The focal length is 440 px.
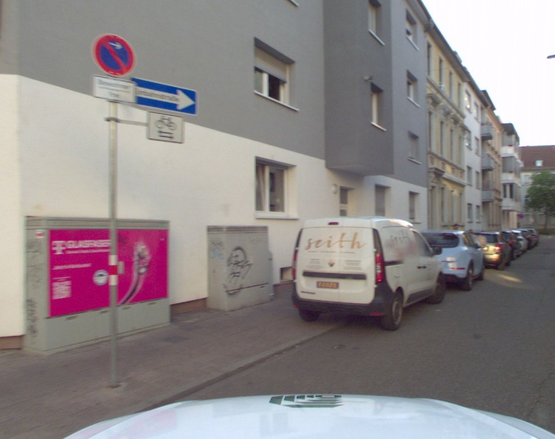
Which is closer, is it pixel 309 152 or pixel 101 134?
pixel 101 134

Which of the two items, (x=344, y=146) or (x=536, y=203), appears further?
(x=536, y=203)

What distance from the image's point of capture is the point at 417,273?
25.5 ft

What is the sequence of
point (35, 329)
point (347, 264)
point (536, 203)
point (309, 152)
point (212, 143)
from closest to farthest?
1. point (35, 329)
2. point (347, 264)
3. point (212, 143)
4. point (309, 152)
5. point (536, 203)

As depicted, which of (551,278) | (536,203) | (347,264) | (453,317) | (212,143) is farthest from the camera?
(536,203)

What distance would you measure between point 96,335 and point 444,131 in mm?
23815

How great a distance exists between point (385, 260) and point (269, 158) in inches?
179

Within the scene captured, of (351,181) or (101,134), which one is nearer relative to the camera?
(101,134)

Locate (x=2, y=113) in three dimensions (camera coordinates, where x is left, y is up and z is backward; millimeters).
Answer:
(3388, 1295, -5678)

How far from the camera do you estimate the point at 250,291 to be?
881cm

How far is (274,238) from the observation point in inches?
410

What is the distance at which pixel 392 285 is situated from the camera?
670cm

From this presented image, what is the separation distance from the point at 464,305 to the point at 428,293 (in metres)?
0.85

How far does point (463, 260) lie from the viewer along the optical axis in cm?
1075

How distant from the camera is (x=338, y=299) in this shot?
6743 millimetres

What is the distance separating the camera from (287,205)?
37.3ft

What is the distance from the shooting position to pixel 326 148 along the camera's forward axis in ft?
41.0

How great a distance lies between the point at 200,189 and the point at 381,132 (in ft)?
23.6

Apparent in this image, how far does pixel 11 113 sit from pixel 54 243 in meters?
1.68

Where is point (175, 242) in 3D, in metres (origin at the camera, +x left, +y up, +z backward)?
(1.77, -0.40, -7.85)

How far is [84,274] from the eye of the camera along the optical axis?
19.3 ft

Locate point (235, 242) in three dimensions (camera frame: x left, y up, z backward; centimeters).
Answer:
(78, -44, -849)

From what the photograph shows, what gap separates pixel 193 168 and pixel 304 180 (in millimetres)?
4085
